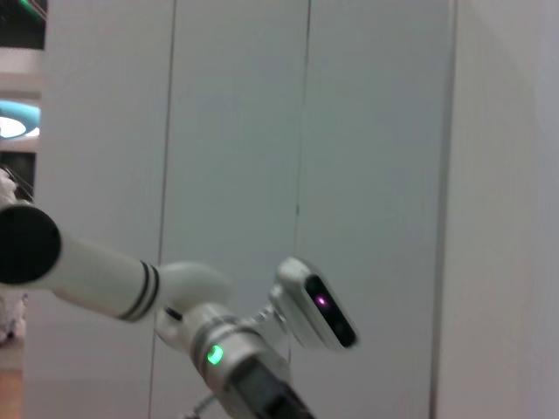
> I need the actual distance from the spot at <265, 85> to the spot at <365, 386>, not the on-screen one.
[a] 0.84 m
[b] 1.53 m
[a] 0.84 m
> camera to the spot at <180, 236> distance pls
[a] 1.46 m
[b] 2.36 m
[c] 3.80 m
[d] 6.14 m
[a] 1.46 m
> So how far away from us is the spot at <365, 386> in this picture?
[a] 1.40 m
[b] 2.17 m
[a] 1.40 m
> Taking 2 m as the threshold, is the spot at <304, 100> beyond it from the camera?
[a] Yes
[b] No
[b] No
> How much distance lies between the spot at <304, 100> and the spot at <180, 236>, point to point?
[a] 0.73 m
[b] 1.07 m
[c] 0.50 m
[c] 0.50 m
